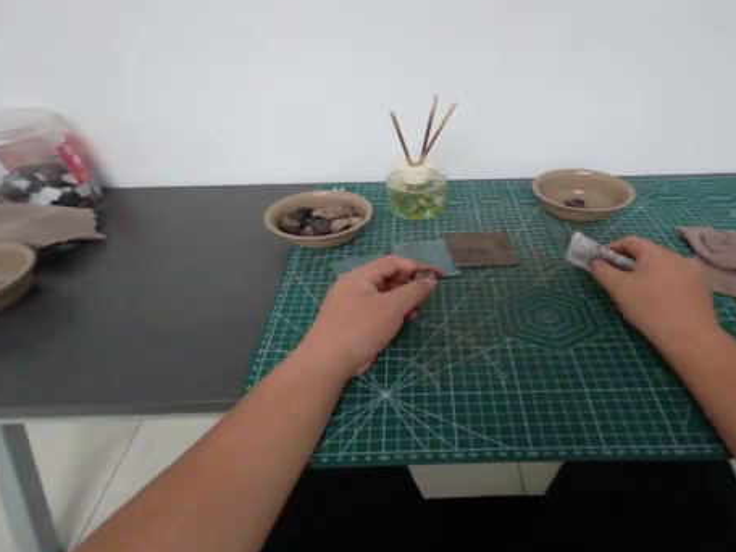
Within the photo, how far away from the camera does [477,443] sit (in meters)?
0.363

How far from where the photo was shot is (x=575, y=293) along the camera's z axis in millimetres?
462

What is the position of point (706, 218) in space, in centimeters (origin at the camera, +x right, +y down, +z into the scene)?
(39.2, -8.7, 53.6)

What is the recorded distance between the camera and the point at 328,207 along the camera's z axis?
0.557 metres

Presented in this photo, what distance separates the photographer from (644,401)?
0.371m

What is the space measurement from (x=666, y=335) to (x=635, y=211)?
0.895ft

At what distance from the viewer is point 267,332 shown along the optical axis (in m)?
0.459

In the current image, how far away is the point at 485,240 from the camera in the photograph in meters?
0.535

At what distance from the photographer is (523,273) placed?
49.0 centimetres

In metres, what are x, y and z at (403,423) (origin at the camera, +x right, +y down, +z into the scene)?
(0.028, 0.136, 0.380)

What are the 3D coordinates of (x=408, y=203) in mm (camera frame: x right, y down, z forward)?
(50, -115, 580)

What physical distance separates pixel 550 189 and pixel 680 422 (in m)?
0.352

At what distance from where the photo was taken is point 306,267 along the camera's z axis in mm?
527

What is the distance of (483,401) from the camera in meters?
0.384

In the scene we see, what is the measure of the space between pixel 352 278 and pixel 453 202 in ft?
0.859
